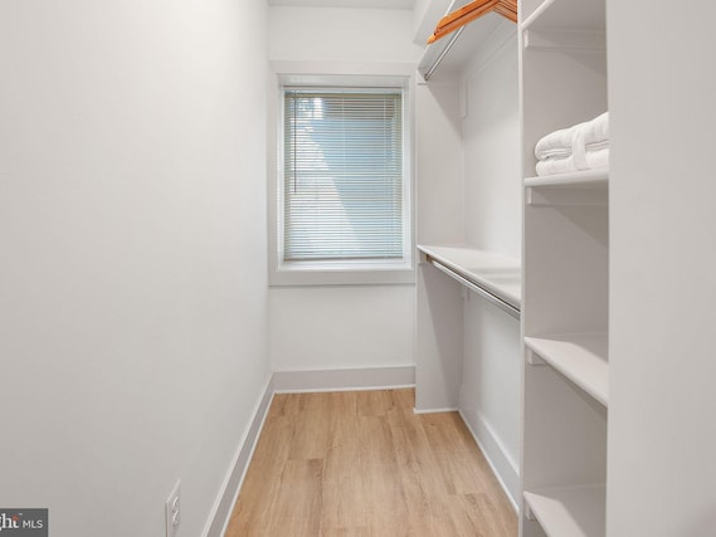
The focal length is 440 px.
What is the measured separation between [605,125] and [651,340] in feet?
1.43

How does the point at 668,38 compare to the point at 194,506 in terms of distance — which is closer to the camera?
the point at 668,38

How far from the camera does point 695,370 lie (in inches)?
17.8

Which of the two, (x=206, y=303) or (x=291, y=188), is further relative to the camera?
(x=291, y=188)

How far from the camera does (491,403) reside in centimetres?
210

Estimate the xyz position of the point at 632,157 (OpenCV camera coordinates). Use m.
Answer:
(0.35, -0.14, 0.55)

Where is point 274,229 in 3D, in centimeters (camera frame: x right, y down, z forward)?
(-54, -25, 283)

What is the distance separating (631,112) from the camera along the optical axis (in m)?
0.55

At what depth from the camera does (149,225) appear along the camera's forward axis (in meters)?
1.02

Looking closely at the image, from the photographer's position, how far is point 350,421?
2.47m

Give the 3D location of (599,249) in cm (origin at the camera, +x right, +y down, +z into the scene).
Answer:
(61, -5, 109)

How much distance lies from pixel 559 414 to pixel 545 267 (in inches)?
14.8

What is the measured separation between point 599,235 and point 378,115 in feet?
7.24

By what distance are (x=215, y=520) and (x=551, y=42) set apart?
1767mm

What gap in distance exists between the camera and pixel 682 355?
47 centimetres

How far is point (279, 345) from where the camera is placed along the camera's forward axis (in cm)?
291

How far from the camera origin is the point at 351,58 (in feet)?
9.04

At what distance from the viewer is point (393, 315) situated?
9.64 ft

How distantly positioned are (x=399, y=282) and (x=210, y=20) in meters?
1.86

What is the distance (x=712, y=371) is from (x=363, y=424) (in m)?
2.17

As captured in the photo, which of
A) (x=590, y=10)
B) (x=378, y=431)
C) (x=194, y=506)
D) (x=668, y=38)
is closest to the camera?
(x=668, y=38)

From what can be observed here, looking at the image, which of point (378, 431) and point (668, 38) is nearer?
point (668, 38)

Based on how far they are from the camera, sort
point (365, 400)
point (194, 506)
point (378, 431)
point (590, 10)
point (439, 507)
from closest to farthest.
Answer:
1. point (590, 10)
2. point (194, 506)
3. point (439, 507)
4. point (378, 431)
5. point (365, 400)
